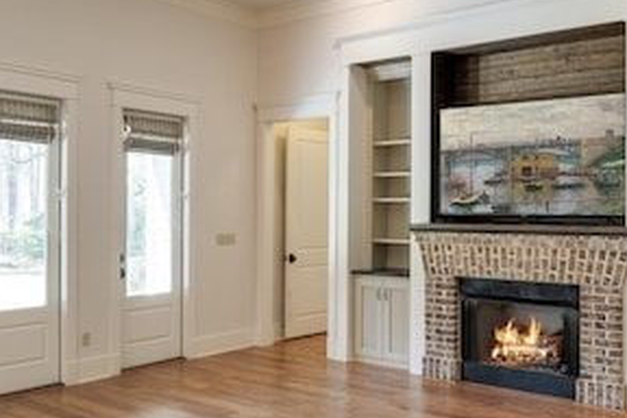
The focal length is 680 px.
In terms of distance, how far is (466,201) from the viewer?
18.9ft

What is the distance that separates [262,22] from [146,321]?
3301 mm

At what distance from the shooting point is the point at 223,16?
7055 millimetres

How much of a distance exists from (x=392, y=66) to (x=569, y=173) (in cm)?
211

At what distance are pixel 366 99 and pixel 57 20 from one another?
2.82 metres

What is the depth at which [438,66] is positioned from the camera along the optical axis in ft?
19.5

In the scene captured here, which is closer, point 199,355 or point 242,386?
point 242,386

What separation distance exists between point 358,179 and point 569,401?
2.82 m

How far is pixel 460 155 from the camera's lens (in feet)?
19.0

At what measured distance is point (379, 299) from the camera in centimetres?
642

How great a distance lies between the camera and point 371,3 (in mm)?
6398

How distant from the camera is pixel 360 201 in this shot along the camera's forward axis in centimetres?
663

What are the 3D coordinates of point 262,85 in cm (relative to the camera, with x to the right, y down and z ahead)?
(-52, -132, 735)

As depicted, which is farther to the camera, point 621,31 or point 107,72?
point 107,72

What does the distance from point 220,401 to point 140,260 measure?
1819 mm

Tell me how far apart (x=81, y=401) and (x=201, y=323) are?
1698 mm

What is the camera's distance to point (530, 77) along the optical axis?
5663 mm

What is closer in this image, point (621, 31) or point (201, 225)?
point (621, 31)

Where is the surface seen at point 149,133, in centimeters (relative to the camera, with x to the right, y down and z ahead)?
(-150, -70, 649)

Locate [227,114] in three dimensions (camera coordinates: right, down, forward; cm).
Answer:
(-86, -98, 713)

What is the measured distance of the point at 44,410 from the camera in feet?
16.9
